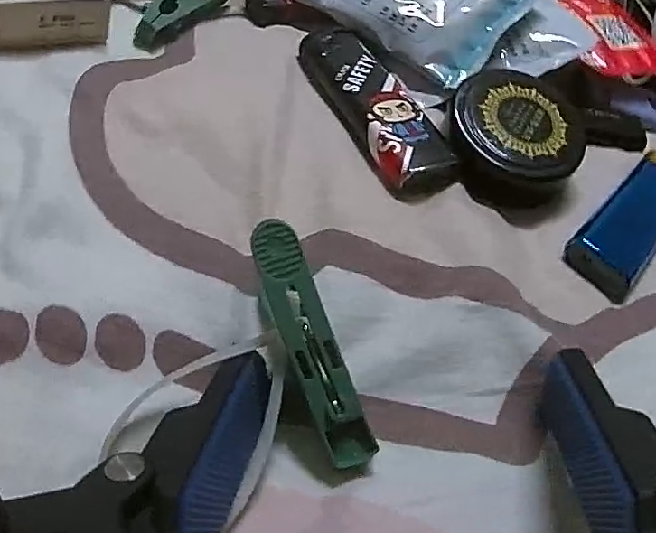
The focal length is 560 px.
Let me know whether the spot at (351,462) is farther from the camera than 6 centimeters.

Yes

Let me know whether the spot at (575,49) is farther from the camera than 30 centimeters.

No

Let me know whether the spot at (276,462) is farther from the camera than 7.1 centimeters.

Yes

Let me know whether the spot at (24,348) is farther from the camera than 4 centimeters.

Yes

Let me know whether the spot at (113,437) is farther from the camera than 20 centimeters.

No

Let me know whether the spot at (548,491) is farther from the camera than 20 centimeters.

No

